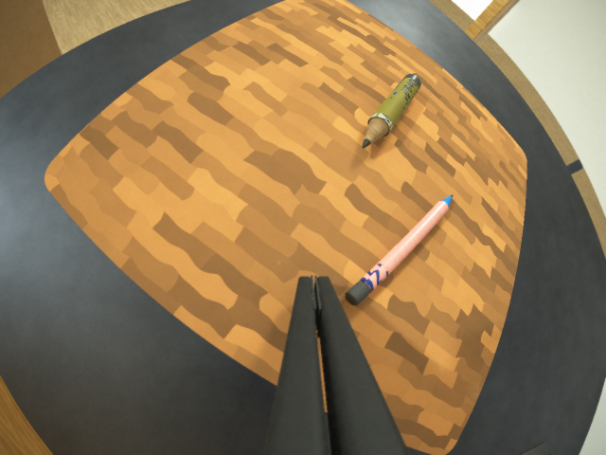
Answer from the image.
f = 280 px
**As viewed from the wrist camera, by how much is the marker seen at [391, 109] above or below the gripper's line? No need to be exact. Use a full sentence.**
Relative to where the jaws point in the wrist view, the marker seen at [391, 109] is 9 cm up.

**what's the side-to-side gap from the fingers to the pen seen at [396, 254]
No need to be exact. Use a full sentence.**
Seen from the wrist camera, the pen seen at [396, 254] is offset from the fingertips by 5 cm to the right.

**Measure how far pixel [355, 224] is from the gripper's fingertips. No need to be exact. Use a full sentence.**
The Euclidean distance from the gripper fingertips to pixel [355, 224] is 5 cm.

